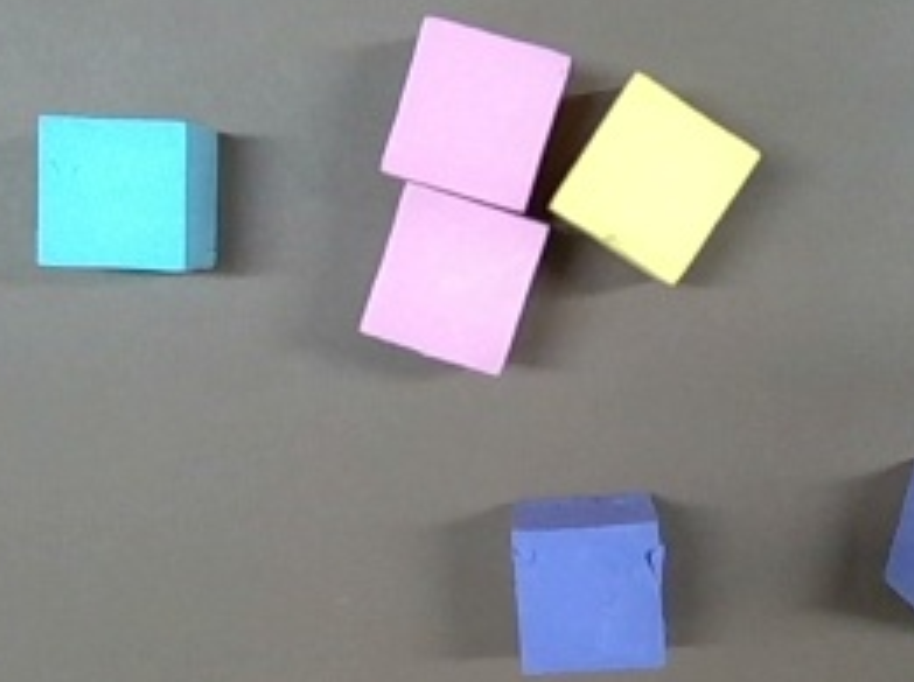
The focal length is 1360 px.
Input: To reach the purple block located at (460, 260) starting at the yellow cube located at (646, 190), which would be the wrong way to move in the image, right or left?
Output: Right
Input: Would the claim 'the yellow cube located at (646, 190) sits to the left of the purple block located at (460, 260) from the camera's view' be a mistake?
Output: Yes
